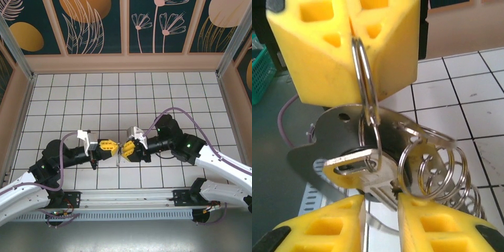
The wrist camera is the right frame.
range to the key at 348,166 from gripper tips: 3.0 cm
